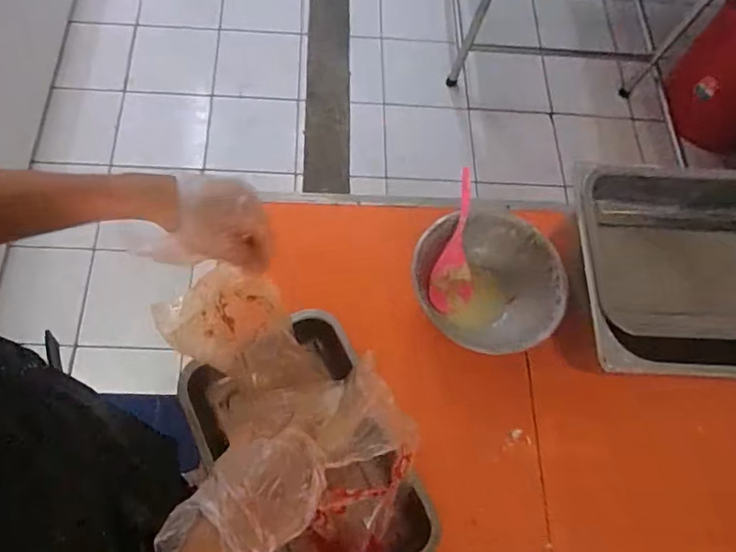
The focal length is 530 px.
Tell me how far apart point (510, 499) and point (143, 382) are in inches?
41.83

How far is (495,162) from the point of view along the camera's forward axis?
2.03 m

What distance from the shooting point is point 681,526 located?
71.3cm

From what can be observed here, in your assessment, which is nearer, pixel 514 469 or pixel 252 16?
pixel 514 469

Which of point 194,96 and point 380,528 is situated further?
point 194,96

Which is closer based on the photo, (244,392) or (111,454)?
(111,454)

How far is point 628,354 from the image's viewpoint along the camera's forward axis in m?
0.62

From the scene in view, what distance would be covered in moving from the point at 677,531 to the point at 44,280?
156.2 cm

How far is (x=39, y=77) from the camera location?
6.659ft

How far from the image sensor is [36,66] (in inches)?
79.45

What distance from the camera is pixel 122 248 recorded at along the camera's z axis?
152.7 centimetres

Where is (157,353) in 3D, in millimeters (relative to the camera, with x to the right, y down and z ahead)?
(-597, 217, 1439)

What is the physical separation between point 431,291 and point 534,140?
1438mm

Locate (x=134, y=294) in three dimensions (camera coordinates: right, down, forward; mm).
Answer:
(-689, 54, 1491)

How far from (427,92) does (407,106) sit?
8.9cm

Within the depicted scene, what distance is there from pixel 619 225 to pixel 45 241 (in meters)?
1.50

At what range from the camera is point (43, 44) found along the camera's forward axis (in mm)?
1988

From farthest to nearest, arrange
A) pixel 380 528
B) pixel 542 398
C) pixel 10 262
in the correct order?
pixel 10 262 > pixel 542 398 > pixel 380 528

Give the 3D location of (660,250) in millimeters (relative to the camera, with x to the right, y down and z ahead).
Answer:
(382, -34, 756)

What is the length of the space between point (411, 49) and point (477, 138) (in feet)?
1.37

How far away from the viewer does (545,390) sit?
848 mm

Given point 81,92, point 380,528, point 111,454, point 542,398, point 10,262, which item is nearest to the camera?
point 111,454

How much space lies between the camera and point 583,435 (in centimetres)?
80.4
